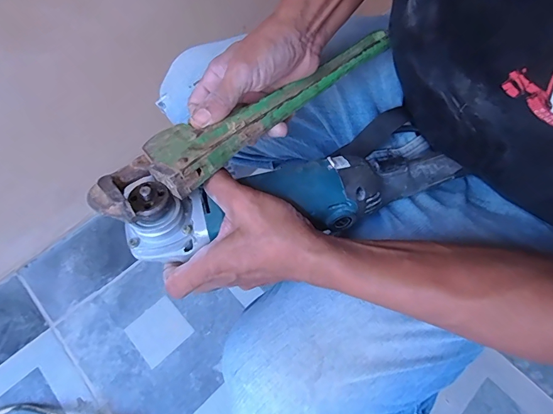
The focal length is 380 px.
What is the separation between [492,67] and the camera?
9.13 inches

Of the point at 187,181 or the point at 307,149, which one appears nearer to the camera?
the point at 187,181

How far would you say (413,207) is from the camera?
36.9 centimetres

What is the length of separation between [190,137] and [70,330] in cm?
51.9

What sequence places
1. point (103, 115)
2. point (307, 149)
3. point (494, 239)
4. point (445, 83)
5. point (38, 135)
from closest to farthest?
point (445, 83)
point (494, 239)
point (307, 149)
point (38, 135)
point (103, 115)

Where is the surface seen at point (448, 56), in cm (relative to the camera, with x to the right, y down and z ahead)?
(12.3, -10.7, 26.4)

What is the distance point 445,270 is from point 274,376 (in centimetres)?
14.5

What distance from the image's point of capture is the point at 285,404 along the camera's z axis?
0.918 ft

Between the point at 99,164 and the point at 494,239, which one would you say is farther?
the point at 99,164

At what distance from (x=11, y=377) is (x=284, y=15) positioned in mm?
682

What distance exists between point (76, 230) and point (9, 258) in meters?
0.112

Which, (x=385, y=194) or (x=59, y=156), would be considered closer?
(x=385, y=194)

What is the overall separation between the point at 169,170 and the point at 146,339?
1.527ft

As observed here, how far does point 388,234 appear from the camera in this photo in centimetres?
34.0

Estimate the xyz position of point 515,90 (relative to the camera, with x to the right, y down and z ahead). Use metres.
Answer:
(0.145, -0.071, 0.224)

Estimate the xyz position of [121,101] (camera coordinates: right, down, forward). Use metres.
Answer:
(-0.273, -0.189, 0.682)

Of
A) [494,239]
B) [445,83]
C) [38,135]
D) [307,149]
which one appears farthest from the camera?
[38,135]

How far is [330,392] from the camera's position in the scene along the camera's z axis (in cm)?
28.2

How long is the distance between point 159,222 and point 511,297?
256 mm

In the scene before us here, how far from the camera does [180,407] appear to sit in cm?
61.0

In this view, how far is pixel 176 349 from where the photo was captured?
0.649 meters

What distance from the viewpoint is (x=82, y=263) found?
72.5cm

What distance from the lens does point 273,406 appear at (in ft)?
0.934
